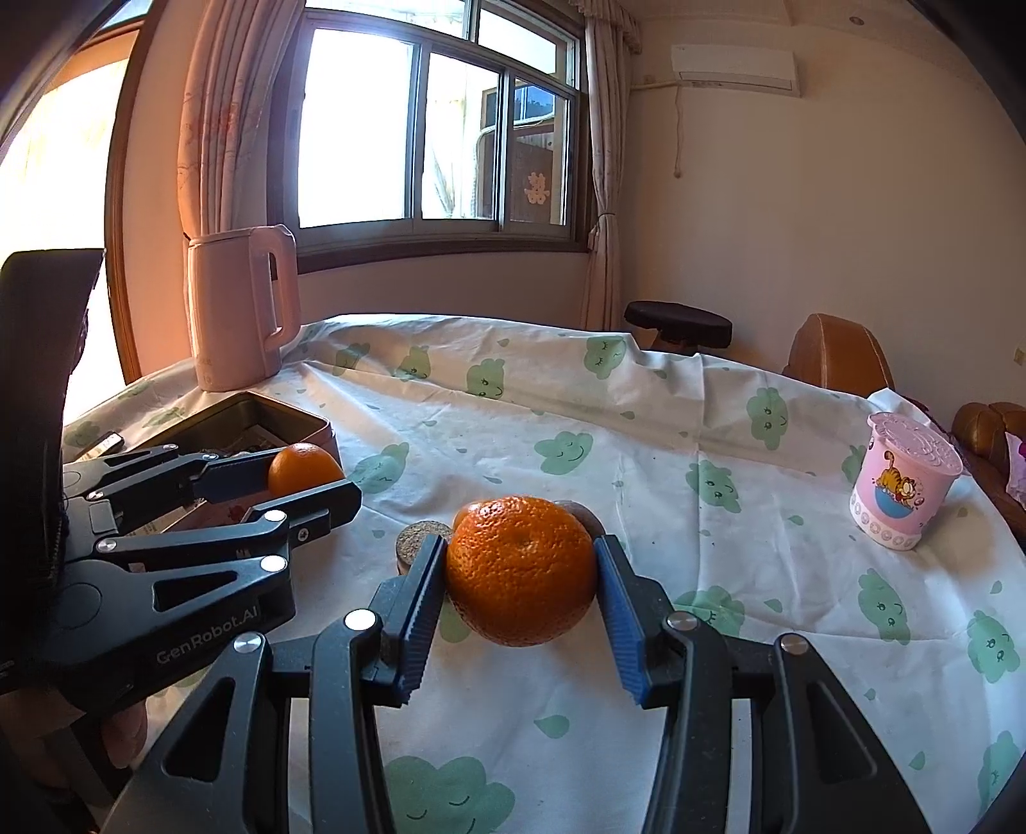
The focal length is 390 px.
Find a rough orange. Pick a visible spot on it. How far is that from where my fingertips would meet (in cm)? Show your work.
Where the fingertips would meet: at (520, 550), depth ~ 12.9 cm
Rough orange: at (521, 568), depth ~ 10.0 cm
Ahead = object depth - fingertip depth = 10.0 - 12.9 = -2.9 cm
Right of the fingertips ~ 0.0 cm
Down from the fingertips ~ -0.3 cm
Total distance = sqrt(ahead**2 + right**2 + down**2) = sqrt((-2.9)**2 + 0.0**2 + (-0.3)**2) = 2.9 cm
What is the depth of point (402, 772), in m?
0.108
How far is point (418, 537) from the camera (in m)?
0.189
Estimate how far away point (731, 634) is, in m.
0.162
